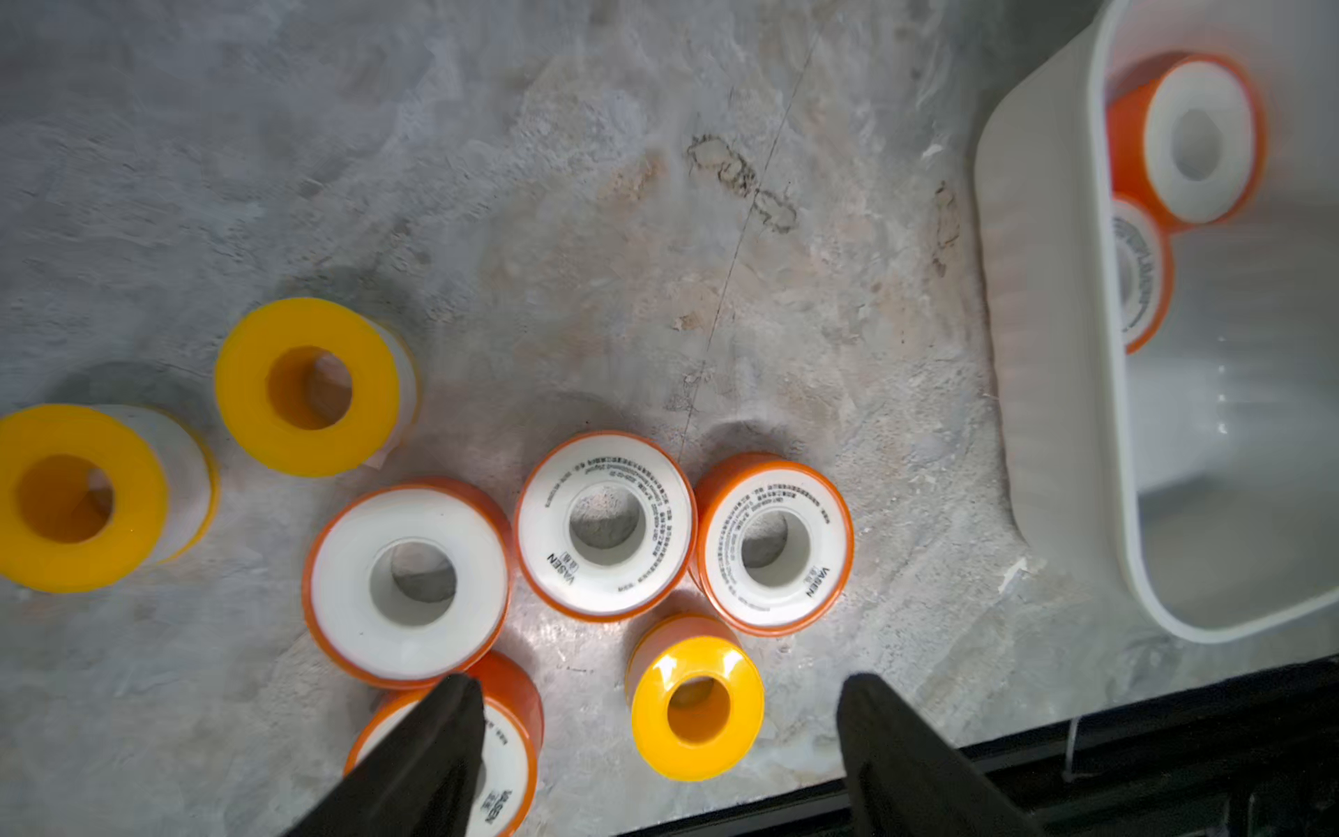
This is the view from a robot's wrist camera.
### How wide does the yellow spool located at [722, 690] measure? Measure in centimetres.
Approximately 5.9 cm.

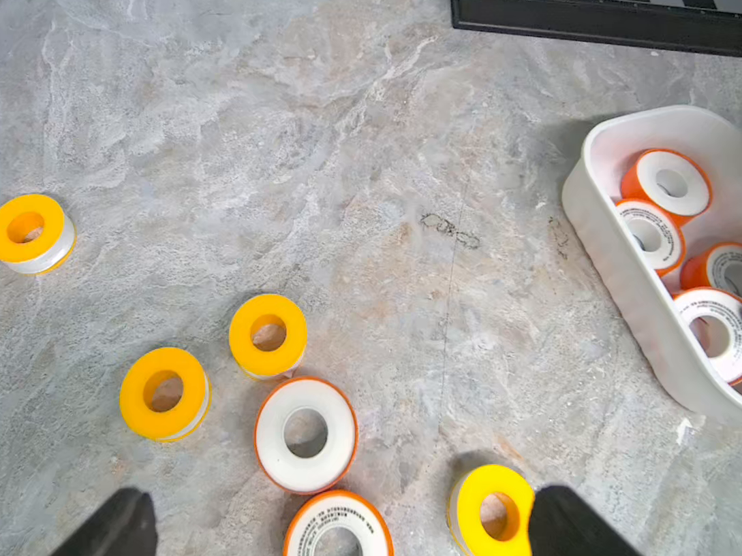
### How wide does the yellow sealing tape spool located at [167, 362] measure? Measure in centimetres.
Approximately 6.4 cm.

